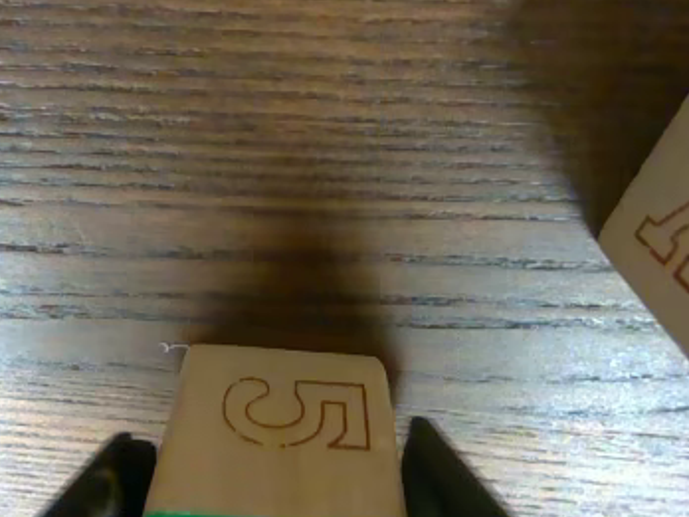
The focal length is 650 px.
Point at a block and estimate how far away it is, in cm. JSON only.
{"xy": [274, 514], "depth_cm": 7.3}
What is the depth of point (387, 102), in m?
0.079
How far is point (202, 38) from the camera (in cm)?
7.8
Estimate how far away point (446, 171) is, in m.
0.083
